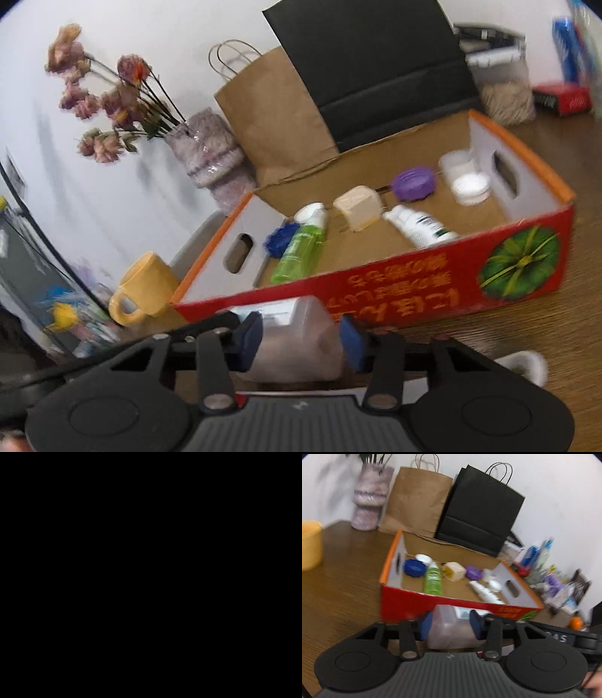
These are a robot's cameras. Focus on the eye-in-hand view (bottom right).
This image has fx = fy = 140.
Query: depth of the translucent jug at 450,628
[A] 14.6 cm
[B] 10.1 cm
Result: [A] 14.6 cm
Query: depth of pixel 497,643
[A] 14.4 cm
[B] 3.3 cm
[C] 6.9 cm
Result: [C] 6.9 cm
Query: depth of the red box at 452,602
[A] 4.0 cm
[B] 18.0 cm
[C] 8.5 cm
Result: [B] 18.0 cm
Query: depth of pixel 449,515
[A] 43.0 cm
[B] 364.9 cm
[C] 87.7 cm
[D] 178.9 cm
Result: [A] 43.0 cm
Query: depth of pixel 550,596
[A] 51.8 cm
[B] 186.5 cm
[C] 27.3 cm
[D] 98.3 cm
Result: [A] 51.8 cm
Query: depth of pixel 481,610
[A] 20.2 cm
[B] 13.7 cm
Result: [A] 20.2 cm
